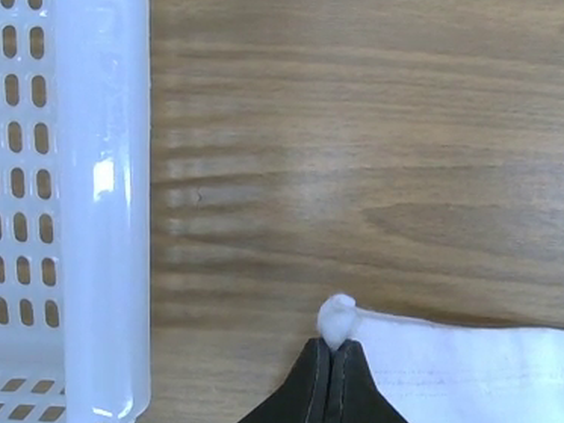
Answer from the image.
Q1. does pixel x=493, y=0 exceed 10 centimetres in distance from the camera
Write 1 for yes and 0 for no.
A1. 1

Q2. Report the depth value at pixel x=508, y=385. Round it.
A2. Roughly 21 centimetres.

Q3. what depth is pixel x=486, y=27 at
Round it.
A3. It's about 20 centimetres away.

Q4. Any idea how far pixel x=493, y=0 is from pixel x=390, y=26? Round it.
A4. ~4 centimetres

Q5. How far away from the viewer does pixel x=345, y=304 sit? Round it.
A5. It's about 21 centimetres away.

